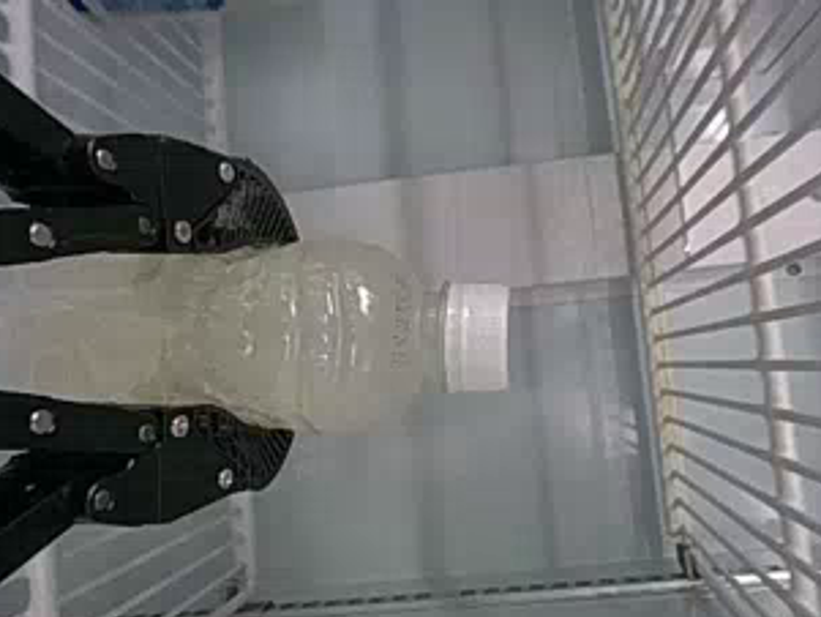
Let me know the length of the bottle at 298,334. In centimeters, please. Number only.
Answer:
10.9
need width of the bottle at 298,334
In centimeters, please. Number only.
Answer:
4.3
